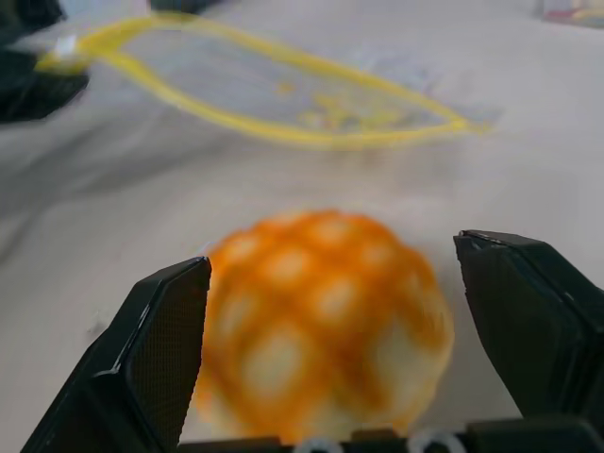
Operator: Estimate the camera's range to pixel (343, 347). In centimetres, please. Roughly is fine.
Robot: 9
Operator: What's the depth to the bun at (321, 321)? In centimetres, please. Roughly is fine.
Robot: 10
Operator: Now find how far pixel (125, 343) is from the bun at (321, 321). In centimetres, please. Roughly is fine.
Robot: 5
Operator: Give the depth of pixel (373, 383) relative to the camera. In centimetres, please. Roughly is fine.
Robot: 9
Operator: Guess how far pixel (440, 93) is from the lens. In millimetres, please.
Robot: 225
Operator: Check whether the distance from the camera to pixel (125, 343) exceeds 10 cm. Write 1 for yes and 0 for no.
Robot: 0
